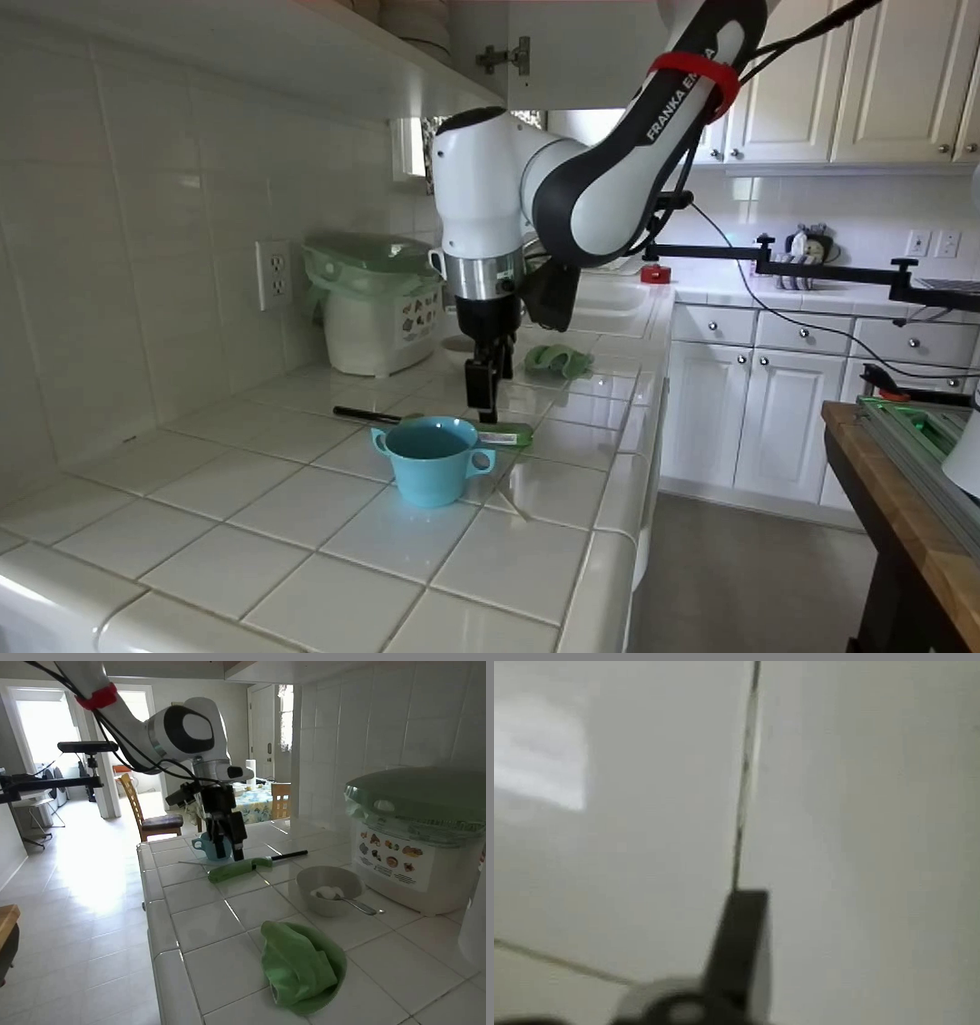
* **farther object (the point at [769, 731] | the point at [541, 944]):** point at [541, 944]
* **the point at [801, 940] depth from viewpoint (mm):** 239
* **the point at [813, 722] z distance from camera (mm):** 216
* **estimated 3D distance, the point at [541, 944] to the point at [850, 682] (mm):** 126
